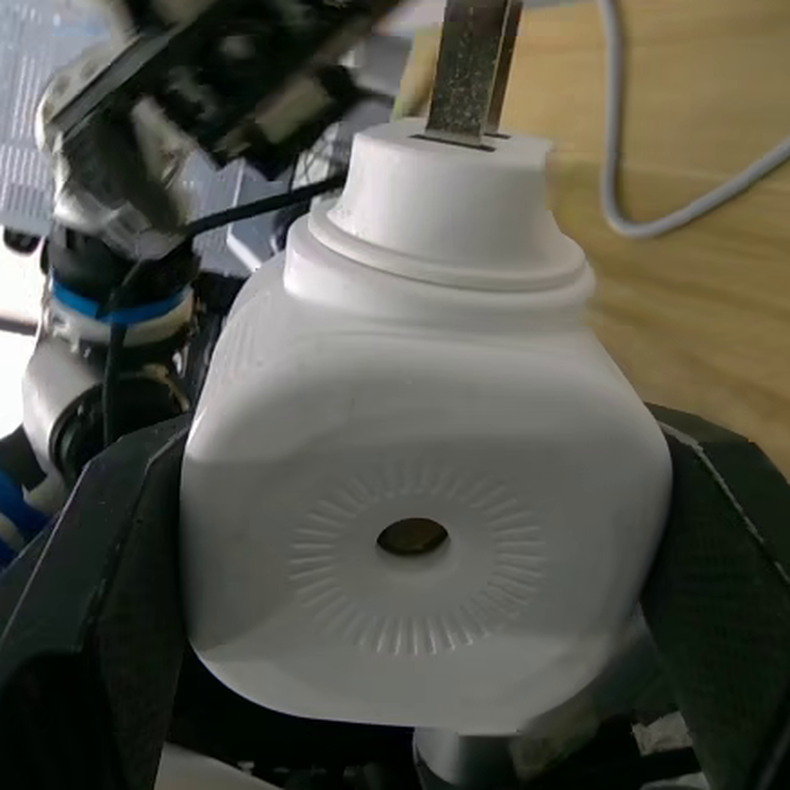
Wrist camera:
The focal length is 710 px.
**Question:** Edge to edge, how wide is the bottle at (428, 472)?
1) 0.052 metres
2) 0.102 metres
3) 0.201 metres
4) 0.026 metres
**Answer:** 1

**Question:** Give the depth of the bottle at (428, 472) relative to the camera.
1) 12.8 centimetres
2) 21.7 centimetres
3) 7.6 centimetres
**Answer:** 3

